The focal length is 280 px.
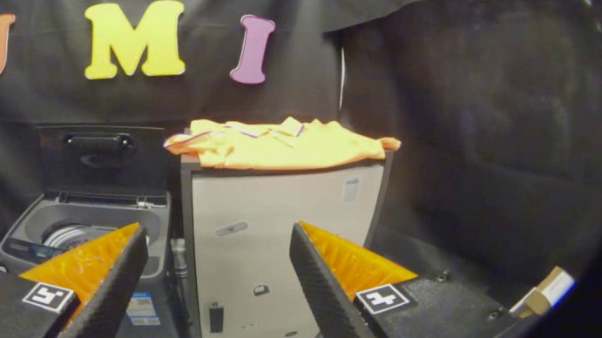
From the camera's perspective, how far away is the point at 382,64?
34.90 inches

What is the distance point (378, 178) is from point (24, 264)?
2.358 feet

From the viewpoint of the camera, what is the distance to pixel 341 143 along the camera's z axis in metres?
0.529

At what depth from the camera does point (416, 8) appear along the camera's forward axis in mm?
674

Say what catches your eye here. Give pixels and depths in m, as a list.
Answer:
- washing machine [92,230]: 0.584 m
- pale cabinet [269,254]: 0.520 m
- orange clothes [280,143]: 0.519 m

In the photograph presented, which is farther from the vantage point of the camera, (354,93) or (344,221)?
(354,93)

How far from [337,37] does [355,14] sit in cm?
17.8

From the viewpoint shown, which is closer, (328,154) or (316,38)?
(328,154)

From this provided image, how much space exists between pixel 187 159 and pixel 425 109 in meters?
0.698

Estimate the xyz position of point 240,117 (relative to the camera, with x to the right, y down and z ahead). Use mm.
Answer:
(-228, -223, 1022)

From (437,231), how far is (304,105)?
2.434 ft

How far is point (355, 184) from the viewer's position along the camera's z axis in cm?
51.7

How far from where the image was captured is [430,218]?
82.8 cm

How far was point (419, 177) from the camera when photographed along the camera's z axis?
849 mm

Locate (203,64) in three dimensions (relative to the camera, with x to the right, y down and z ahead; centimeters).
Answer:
(-33.4, -41.8, 87.9)

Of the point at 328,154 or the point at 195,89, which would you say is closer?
the point at 328,154

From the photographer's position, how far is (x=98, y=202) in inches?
23.41

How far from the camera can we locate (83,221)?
57.2 cm
